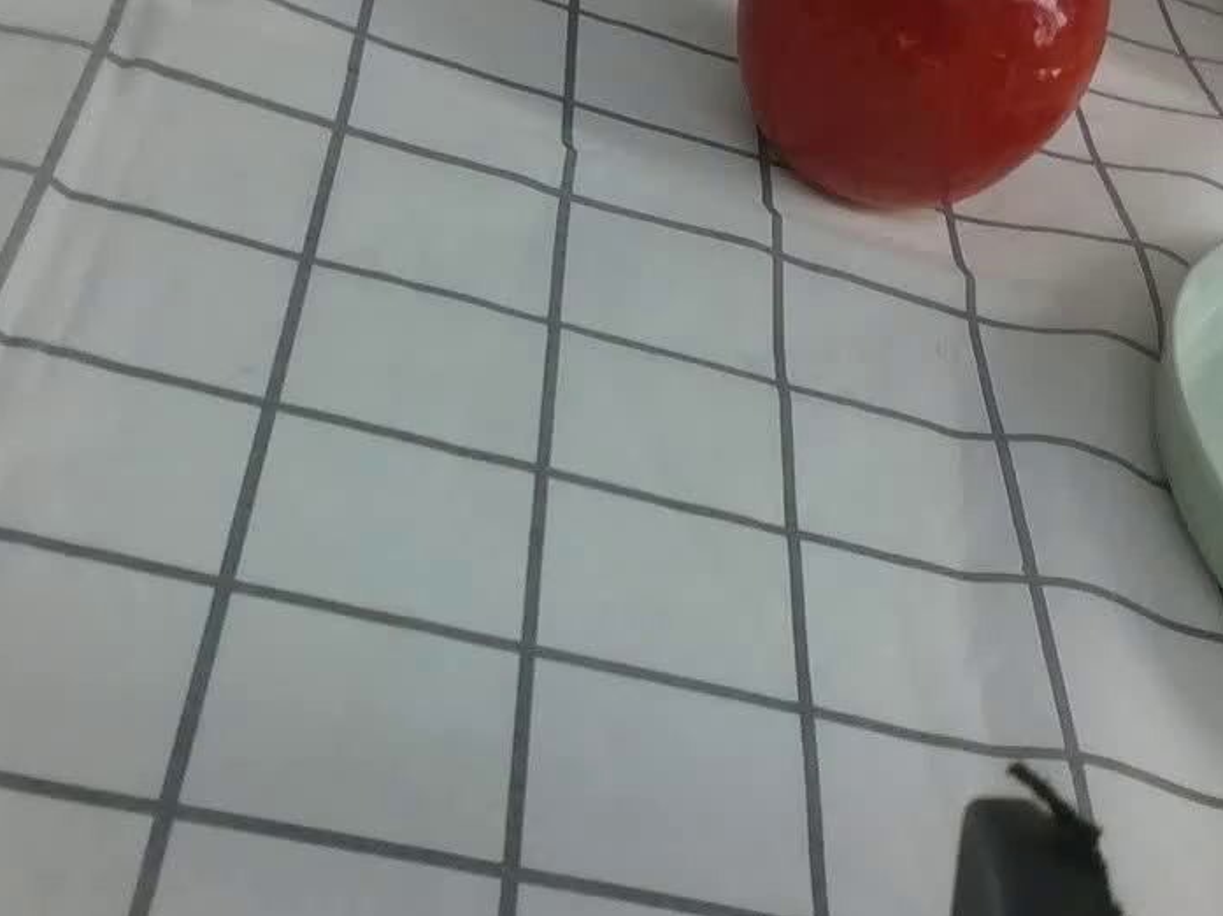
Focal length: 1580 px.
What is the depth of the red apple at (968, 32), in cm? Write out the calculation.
True span ≈ 7.6 cm
Edge pixels: (739, 32), (1104, 32)
Span in pixels = 1104 − 739 = 365 px
Depth = focal length × true span / span in pixels = 1580 × 7.6 / 365 = 32.9 cm
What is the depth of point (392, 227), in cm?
30.2
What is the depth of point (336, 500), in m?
0.252
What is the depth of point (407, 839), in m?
0.215
